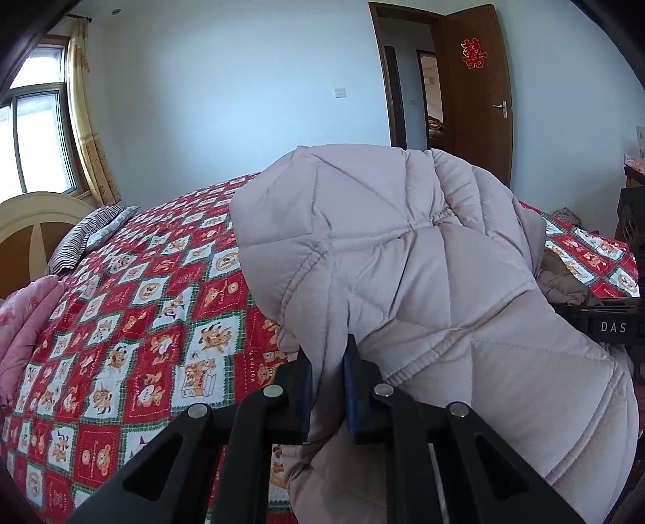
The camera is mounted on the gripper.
- depth to the point at (x=194, y=122) (centimetres): 155
- depth to the point at (x=125, y=372) (centimetres): 24
- depth to the point at (x=421, y=350) (centimetres): 10
- depth to the point at (x=261, y=156) (centimetres): 187
- depth to the point at (x=133, y=219) (centimetres): 103
- depth to the point at (x=465, y=105) (centimetres): 167
- distance from camera to the point at (x=255, y=275) (centimetres): 15
